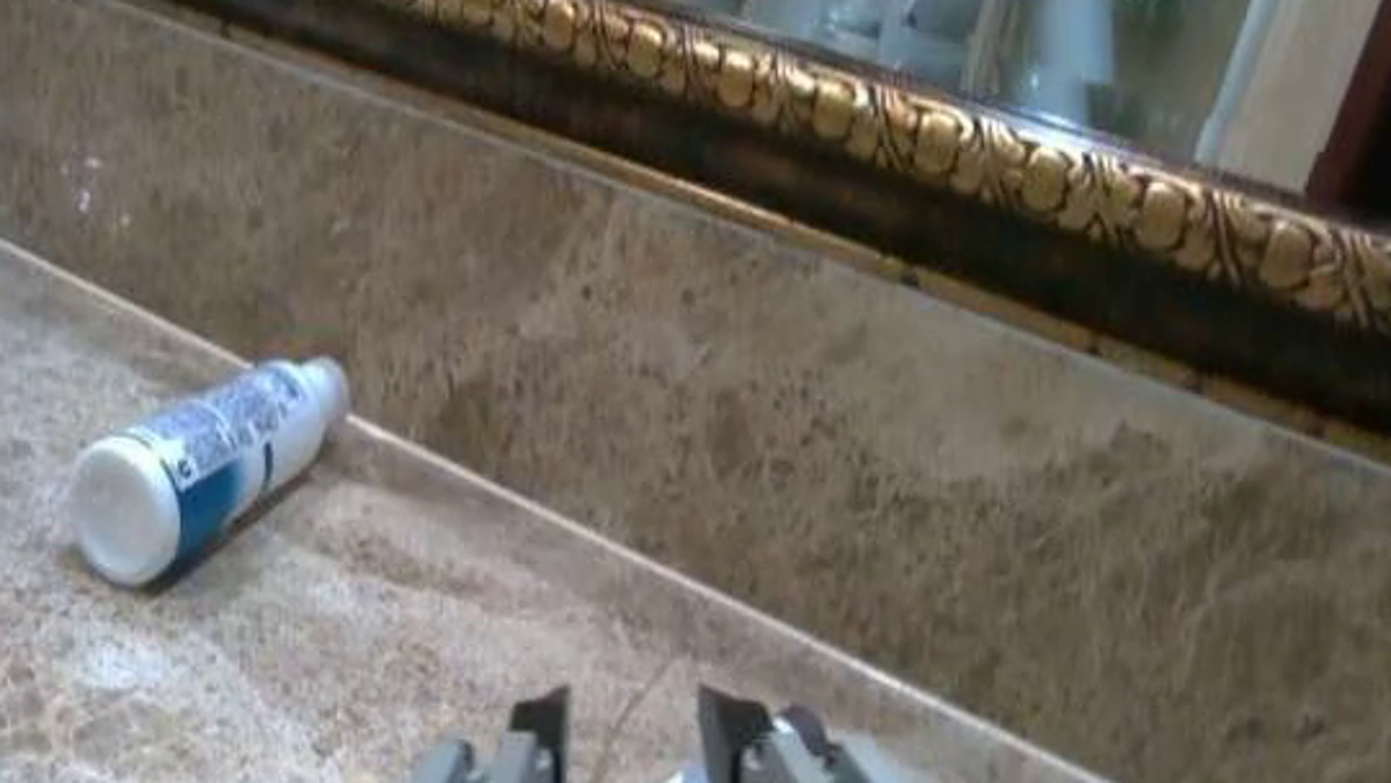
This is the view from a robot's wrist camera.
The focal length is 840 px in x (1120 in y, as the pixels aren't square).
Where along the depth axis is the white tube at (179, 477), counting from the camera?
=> 0.278 m
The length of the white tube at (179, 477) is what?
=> 0.125 m
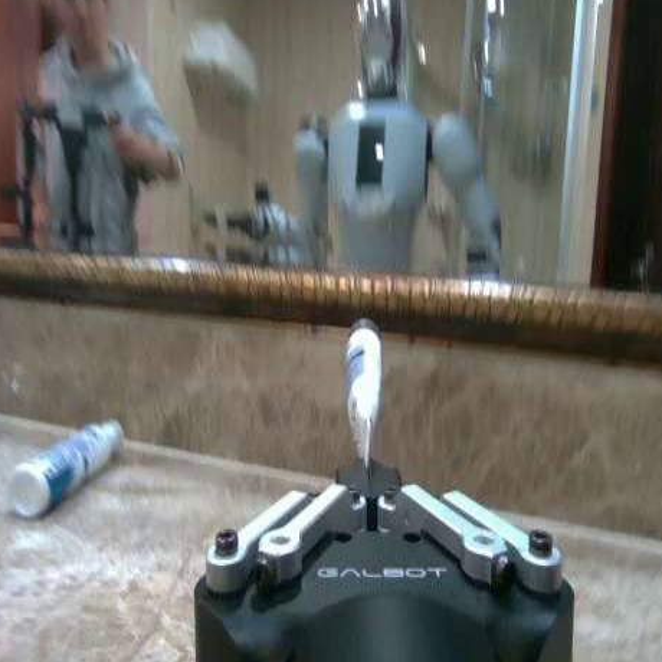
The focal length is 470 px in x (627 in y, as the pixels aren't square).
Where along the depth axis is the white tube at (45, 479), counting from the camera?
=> 0.430 m
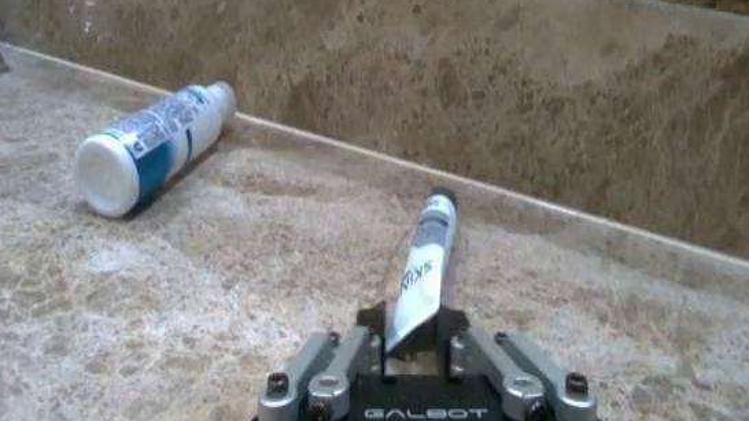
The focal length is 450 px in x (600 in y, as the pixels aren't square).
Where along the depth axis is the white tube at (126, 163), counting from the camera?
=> 0.257 m
